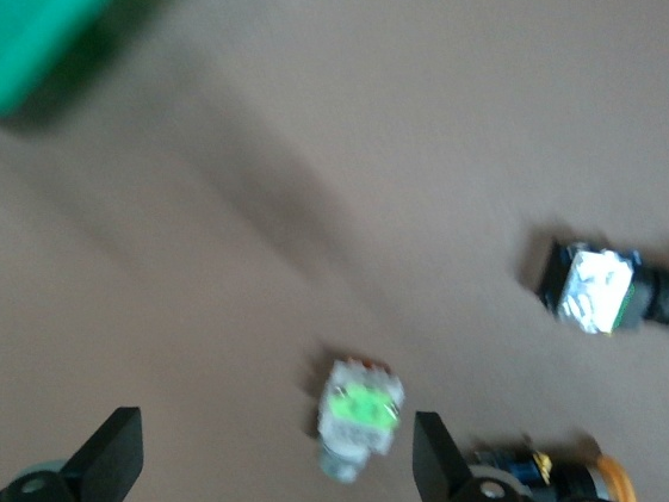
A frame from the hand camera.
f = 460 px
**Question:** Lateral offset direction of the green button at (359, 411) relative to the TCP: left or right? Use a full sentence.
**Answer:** Relative to my fingers, the green button at (359, 411) is on my right.

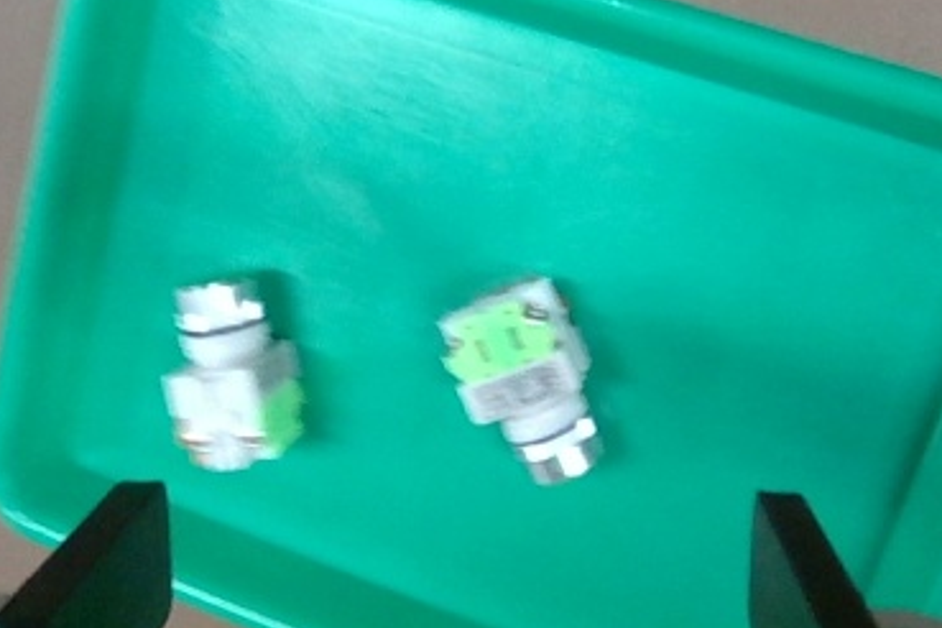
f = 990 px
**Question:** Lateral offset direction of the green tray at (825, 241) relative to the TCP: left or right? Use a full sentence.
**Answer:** Relative to my fingers, the green tray at (825, 241) is on my right.

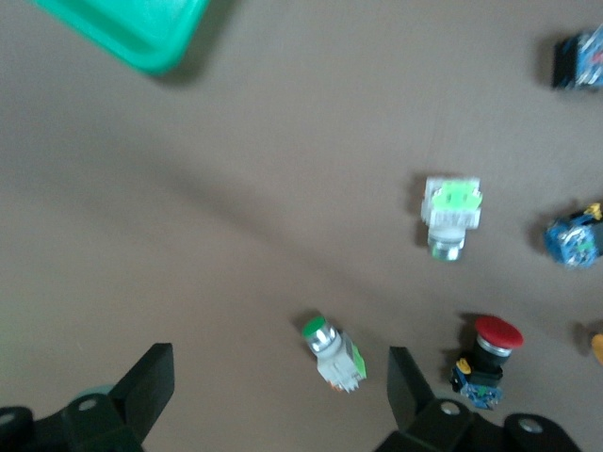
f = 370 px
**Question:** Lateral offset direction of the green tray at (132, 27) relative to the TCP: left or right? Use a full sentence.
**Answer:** Relative to my fingers, the green tray at (132, 27) is on my left.

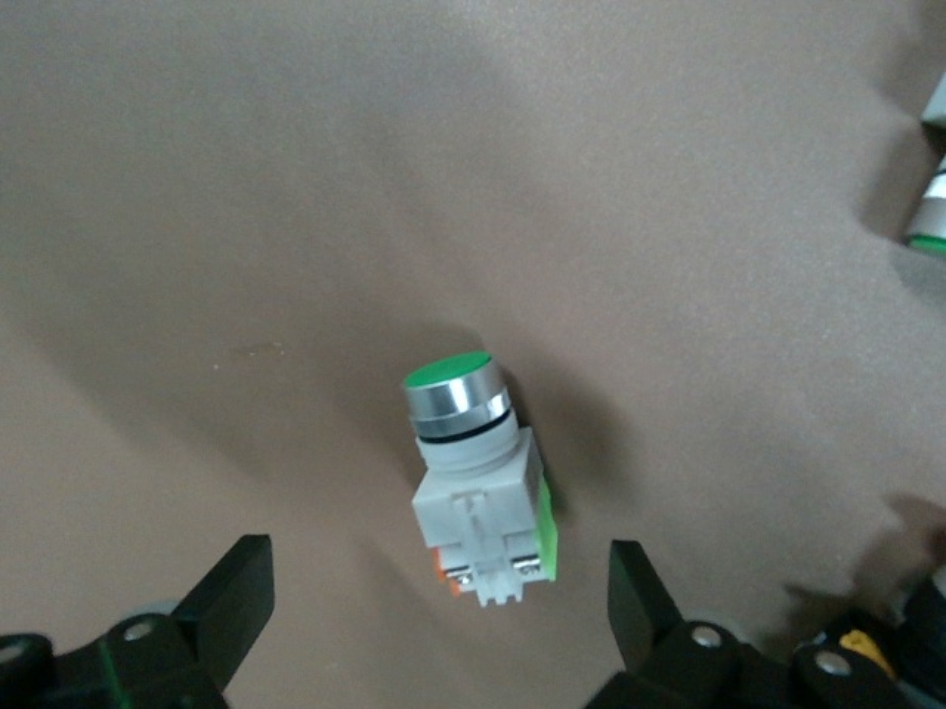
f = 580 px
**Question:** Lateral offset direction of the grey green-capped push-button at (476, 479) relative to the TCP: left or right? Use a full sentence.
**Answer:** Relative to my fingers, the grey green-capped push-button at (476, 479) is on my right.

